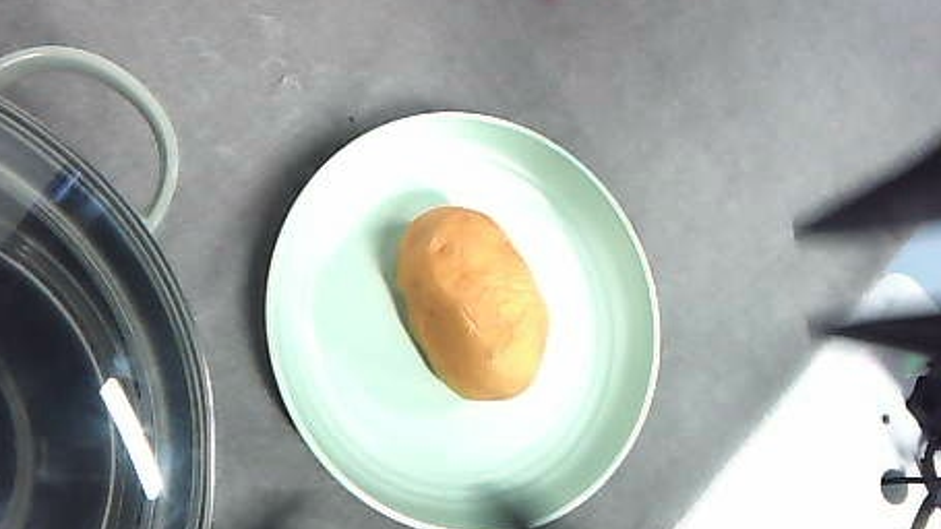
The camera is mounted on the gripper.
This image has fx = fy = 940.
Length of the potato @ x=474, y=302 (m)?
0.09 meters
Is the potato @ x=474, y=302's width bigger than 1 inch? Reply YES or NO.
YES
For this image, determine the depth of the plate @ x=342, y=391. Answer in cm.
44 centimeters
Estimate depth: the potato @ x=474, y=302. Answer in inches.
16 inches
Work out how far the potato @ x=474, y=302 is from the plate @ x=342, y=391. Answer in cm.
8 centimeters
